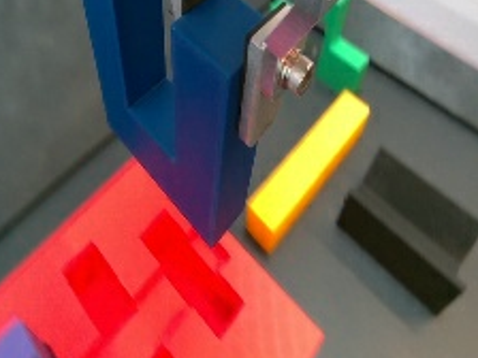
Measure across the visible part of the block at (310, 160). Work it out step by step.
True size ≈ 20.4 cm
Edge pixels: (253, 235), (358, 98)
Size in the image = √((358 − 253)² + (235 − 98)²) = 173 px
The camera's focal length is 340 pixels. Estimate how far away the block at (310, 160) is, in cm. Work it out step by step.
Distance = focal length × true size / size in the image = 340 × 20.4 / 173 = 40.1 cm
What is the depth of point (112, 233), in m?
0.328
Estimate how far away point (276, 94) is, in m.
0.118
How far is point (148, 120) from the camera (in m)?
0.194
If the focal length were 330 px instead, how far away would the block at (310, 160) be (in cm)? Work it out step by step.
Distance = focal length × true size / size in the image = 330 × 20.4 / 173 = 38.9 cm
